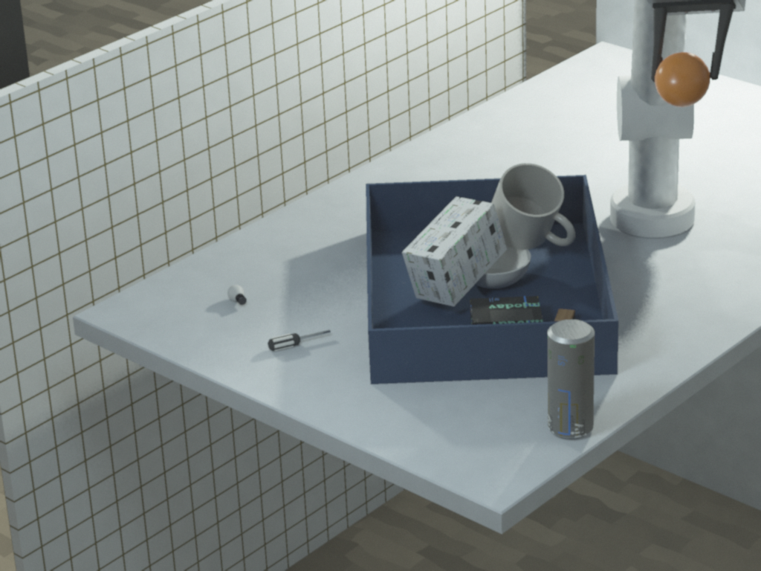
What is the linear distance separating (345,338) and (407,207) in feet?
0.978

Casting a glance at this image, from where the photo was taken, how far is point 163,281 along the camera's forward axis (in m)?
2.875

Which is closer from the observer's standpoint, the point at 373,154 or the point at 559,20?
the point at 373,154

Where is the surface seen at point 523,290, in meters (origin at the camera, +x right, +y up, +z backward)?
(0.186, -0.006, -2.809)

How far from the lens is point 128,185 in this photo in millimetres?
3057

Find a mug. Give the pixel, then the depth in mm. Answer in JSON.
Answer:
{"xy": [530, 207], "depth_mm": 2866}

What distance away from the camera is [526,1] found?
19.033ft

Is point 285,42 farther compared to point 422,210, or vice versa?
point 285,42

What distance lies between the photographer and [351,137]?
340.0 centimetres

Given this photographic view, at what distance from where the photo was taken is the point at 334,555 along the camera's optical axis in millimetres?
3639

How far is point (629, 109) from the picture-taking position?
2849 mm

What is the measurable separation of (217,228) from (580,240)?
595mm

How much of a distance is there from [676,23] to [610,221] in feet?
1.090

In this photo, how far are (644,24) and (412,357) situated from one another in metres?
0.540

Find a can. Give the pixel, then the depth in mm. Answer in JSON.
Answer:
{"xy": [571, 379], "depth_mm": 2457}

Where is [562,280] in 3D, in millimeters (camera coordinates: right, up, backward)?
(238, 6, -2827)

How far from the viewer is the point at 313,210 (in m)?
3.041

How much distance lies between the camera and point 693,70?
2.496 meters

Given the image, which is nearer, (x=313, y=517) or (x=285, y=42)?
(x=285, y=42)
